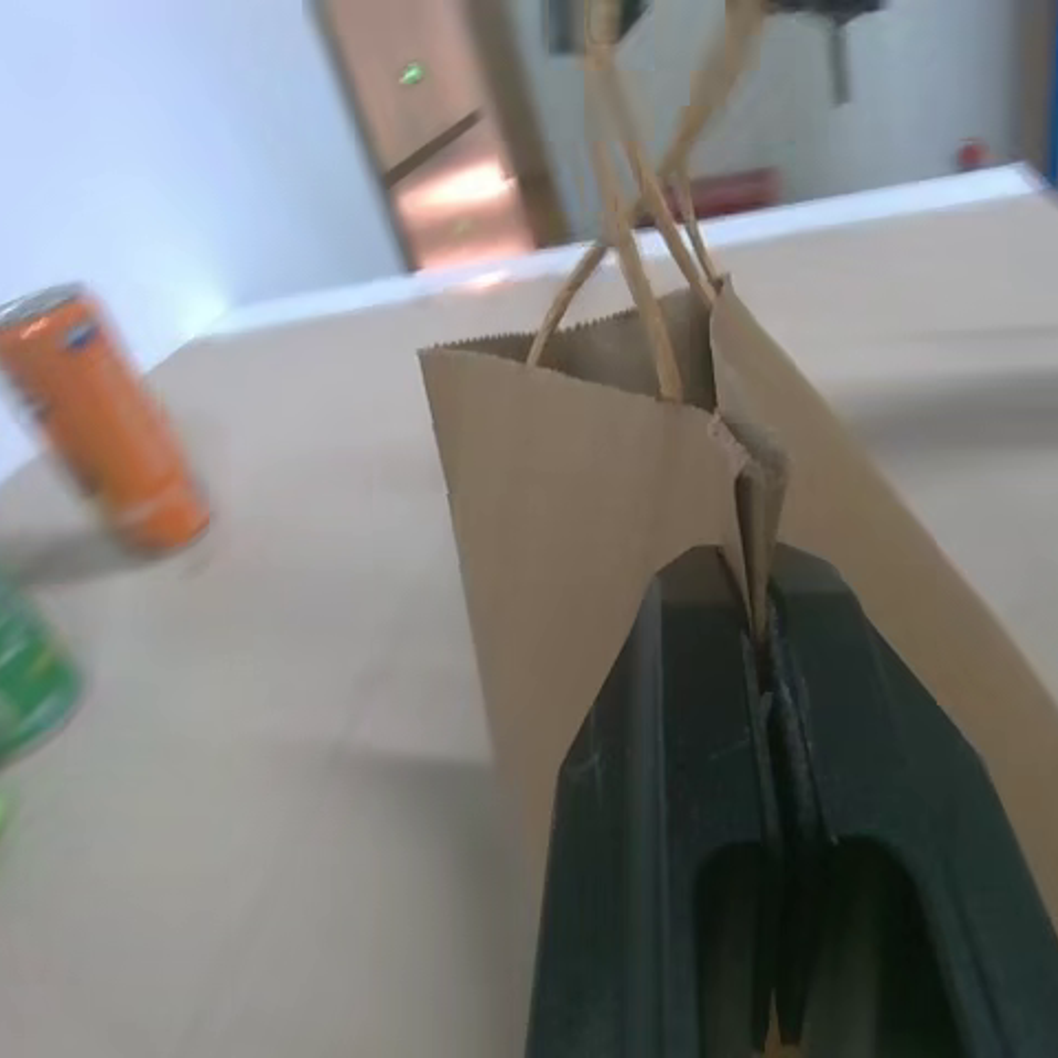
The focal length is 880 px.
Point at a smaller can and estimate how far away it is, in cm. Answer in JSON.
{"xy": [49, 342], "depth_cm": 41.7}
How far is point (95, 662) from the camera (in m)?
0.40
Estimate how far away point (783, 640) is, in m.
0.07
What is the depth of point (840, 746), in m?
0.06
